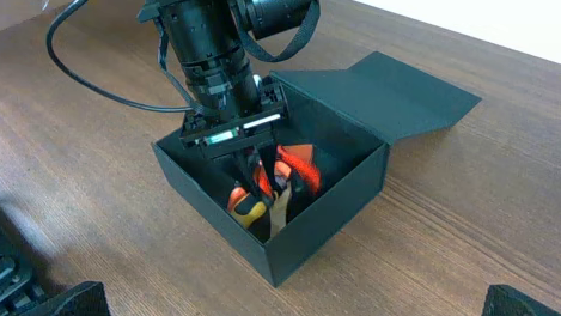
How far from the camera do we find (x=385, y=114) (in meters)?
0.494

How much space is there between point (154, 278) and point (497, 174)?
0.427 m

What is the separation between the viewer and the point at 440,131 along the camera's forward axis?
538mm

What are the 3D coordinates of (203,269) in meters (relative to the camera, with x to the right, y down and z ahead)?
(-0.083, 0.122, 0.424)

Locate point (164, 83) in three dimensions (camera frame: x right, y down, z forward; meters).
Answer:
(-0.199, -0.128, 0.674)

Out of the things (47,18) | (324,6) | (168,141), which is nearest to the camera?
(168,141)

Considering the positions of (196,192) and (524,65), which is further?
(524,65)

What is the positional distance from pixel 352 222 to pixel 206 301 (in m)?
0.182

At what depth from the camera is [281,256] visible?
372mm

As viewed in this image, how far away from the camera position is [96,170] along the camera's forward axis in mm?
543

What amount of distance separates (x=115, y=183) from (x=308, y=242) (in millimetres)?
282

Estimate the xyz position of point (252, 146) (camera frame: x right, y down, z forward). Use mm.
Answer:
(-26, -11, 374)

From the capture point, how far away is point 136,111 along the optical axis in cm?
62.5

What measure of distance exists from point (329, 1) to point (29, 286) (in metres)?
0.736

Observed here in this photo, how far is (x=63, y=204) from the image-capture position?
50.7 centimetres

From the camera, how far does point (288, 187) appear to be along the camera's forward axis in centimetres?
45.3

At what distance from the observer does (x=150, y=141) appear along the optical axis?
22.64 inches

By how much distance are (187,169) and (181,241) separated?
0.096m

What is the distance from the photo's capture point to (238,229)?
1.226 feet

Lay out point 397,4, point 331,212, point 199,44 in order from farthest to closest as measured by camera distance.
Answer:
point 397,4
point 331,212
point 199,44

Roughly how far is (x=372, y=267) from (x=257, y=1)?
0.284 metres

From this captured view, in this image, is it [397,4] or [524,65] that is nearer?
[524,65]

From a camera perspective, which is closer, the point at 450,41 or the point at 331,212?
the point at 331,212
